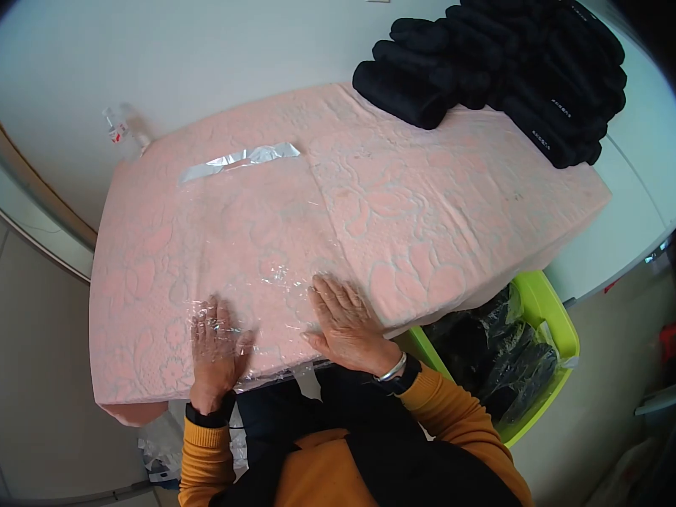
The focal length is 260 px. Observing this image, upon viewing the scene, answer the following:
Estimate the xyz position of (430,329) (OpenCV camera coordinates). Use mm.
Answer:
(264, 210, 678)

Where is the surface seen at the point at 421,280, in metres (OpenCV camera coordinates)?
(0.143, 0.044, 0.427)

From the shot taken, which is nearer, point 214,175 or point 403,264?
point 403,264

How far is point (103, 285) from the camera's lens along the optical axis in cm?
40.5

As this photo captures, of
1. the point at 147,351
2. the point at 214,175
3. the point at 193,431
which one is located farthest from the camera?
the point at 214,175

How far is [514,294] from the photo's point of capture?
2.391 ft

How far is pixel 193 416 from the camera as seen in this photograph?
0.903ft

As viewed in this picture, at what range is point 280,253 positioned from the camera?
17.60 inches

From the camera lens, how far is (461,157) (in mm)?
579

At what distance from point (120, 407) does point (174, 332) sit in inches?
9.48

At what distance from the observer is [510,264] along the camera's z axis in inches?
17.46

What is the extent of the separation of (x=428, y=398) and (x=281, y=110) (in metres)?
0.789

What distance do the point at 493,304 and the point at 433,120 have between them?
0.570 m

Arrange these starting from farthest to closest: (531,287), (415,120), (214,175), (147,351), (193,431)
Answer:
1. (531,287)
2. (415,120)
3. (214,175)
4. (147,351)
5. (193,431)

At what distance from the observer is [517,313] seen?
2.362ft

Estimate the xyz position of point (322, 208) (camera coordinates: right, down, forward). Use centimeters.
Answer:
(-2.9, -8.6, 49.6)

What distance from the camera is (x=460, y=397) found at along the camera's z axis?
1.011ft

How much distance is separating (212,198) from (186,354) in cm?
31.5

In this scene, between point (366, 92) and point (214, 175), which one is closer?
point (214, 175)

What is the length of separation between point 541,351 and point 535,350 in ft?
0.084

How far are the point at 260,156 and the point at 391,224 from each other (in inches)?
12.68

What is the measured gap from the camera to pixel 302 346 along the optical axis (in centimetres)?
37.3

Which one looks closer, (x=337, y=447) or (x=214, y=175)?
(x=337, y=447)
